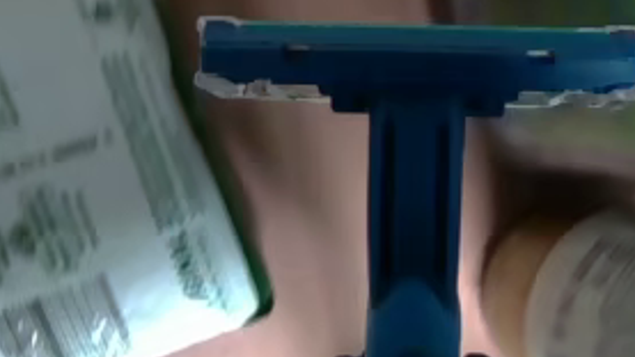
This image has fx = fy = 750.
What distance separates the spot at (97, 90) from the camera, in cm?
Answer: About 12.7 centimetres
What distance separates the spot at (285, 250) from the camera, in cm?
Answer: About 16.6 centimetres
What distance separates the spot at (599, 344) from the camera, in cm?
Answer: About 11.7 centimetres
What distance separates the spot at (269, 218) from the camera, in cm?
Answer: About 16.4 centimetres
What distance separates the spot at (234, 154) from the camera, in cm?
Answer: About 16.0 centimetres
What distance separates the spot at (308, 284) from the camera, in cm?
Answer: About 16.8 centimetres
